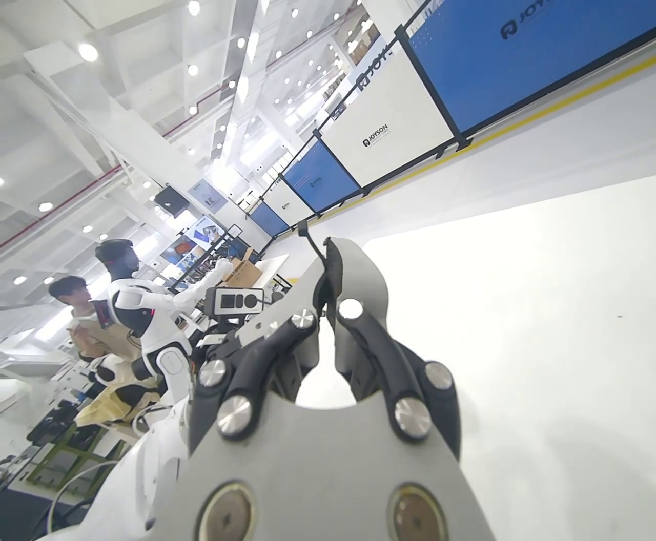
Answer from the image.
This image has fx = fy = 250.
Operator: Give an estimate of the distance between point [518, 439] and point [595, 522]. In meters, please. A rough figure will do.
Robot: Around 0.07 meters.
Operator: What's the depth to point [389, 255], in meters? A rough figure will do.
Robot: Around 0.63 meters.
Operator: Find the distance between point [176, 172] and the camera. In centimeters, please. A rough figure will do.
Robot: Around 505 centimeters.
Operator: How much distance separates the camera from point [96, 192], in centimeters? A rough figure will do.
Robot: Around 578 centimeters.
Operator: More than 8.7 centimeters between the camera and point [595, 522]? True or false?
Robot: True.
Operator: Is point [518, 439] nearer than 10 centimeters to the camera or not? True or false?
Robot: False.
